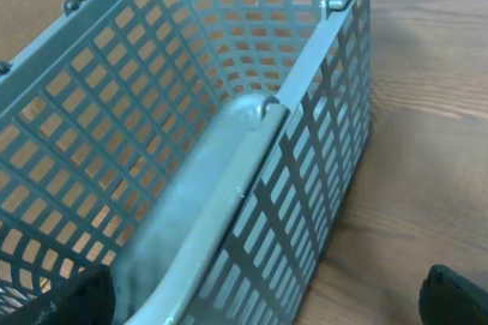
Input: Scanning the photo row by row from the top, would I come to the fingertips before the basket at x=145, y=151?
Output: no
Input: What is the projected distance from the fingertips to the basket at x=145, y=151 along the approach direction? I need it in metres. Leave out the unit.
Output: 0.360
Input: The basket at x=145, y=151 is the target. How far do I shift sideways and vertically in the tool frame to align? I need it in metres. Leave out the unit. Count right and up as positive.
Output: -0.147, -0.144
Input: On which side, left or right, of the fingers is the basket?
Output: left
